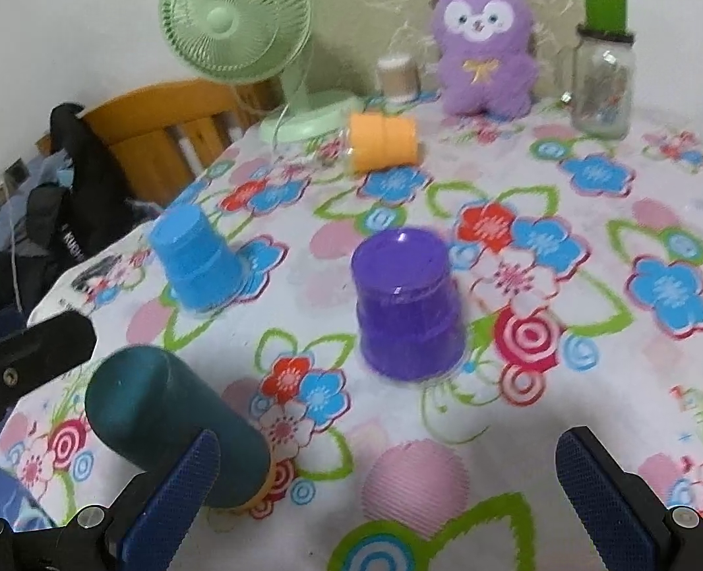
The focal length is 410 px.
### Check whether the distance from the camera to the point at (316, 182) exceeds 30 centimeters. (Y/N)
Y

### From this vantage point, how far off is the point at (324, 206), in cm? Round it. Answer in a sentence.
The range from the camera to the point at (324, 206) is 42 centimeters.

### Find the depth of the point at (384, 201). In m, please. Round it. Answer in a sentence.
The point at (384, 201) sits 0.40 meters from the camera.

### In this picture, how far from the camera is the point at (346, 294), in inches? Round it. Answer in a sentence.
Seen from the camera, the point at (346, 294) lies at a depth of 13 inches.

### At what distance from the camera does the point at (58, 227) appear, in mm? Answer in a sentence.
The z-distance from the camera to the point at (58, 227) is 824 millimeters.

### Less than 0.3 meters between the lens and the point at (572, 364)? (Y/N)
Y

